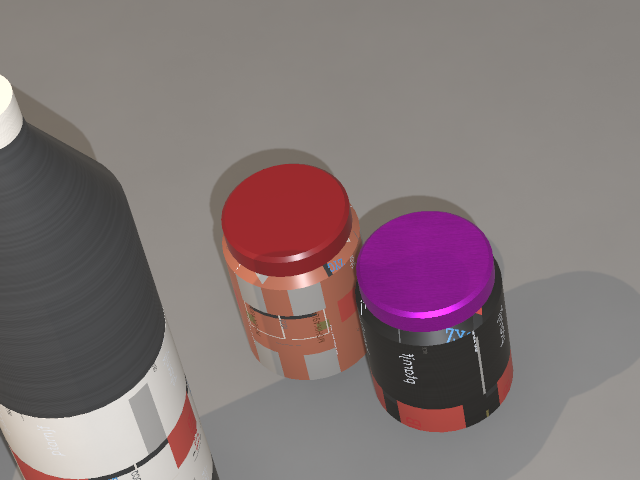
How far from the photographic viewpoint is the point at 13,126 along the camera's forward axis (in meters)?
0.817

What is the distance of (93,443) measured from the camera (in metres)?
0.923

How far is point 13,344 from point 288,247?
0.633 ft

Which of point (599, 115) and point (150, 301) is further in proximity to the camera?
point (599, 115)

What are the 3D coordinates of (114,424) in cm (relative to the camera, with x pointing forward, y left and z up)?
(91.8, 9.0, -8.1)

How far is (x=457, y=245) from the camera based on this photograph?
3.305ft

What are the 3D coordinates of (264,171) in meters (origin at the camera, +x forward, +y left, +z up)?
(1.052, 0.028, 0.035)

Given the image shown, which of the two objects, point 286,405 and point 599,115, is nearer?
point 286,405

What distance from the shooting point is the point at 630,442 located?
104.0 centimetres

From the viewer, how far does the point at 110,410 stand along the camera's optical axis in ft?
2.986

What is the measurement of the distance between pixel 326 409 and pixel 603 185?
205 mm

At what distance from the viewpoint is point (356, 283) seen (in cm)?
102.7

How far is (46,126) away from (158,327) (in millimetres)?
351

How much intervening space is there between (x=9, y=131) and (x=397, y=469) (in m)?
0.324

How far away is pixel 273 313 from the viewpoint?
1045 millimetres

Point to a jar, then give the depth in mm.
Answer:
(295, 269), 1020 mm

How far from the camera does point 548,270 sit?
1.116 meters

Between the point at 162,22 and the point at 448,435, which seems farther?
the point at 162,22
